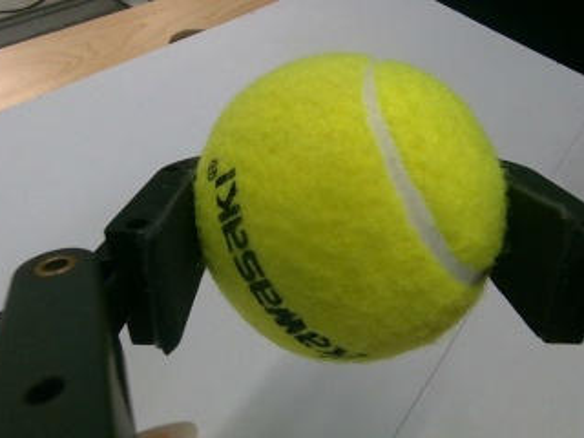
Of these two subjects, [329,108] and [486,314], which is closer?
[329,108]

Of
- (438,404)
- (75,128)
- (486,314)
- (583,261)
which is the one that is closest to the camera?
(583,261)

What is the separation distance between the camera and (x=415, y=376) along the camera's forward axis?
189 millimetres

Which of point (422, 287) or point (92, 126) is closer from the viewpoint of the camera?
point (422, 287)

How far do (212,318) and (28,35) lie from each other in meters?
1.718

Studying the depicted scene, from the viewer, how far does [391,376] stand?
18.8 cm

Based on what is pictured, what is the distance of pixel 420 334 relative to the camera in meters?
0.066

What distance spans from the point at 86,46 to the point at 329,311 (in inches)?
15.17

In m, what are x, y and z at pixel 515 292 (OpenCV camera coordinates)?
(0.051, 0.017, 0.087)

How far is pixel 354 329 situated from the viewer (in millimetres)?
62

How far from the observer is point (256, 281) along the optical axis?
6.3 centimetres

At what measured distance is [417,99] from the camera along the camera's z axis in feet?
0.199

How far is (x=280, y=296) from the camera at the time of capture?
6.2cm

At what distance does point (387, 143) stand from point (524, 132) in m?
0.325

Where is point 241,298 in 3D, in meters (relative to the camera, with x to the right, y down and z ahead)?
(-0.009, 0.014, 0.069)

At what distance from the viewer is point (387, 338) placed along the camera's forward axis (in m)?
0.064

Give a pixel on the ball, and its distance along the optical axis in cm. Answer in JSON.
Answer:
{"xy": [349, 201], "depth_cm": 5.5}

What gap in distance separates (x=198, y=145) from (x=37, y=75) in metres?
0.165
